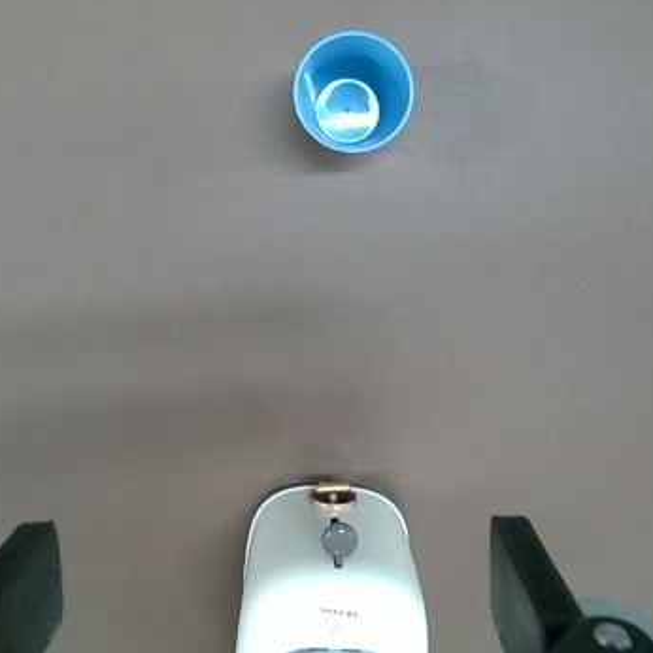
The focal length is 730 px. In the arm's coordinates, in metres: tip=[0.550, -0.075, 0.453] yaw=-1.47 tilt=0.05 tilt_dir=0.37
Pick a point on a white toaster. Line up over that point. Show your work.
White toaster: pixel (329, 612)
Spot straight below the gripper: (313, 299)
Gap right in the image ~ 0.011 m
Gap up in the image ~ -0.191 m
Image right, in the arm's axes = (cos(yaw), sin(yaw)) = (cos(-1.47), sin(-1.47)) = (0.101, -0.995)
Image up, in the arm's axes = (-sin(yaw), cos(yaw)) = (0.995, 0.101)
Move = gap right * image right + gap up * image up = 0.011 * (0.101, -0.995) + (-0.191) * (0.995, 0.101) = (-0.189, -0.030) m
Goal = tip + move = (0.550, -0.075) + (-0.189, -0.030) = (0.361, -0.105) m
Length of the move = sqrt((-0.189)**2 + (-0.030)**2) = 0.191 m
Lined up before the move (within 0.02 m)? 0.191 >= 0.02, so no
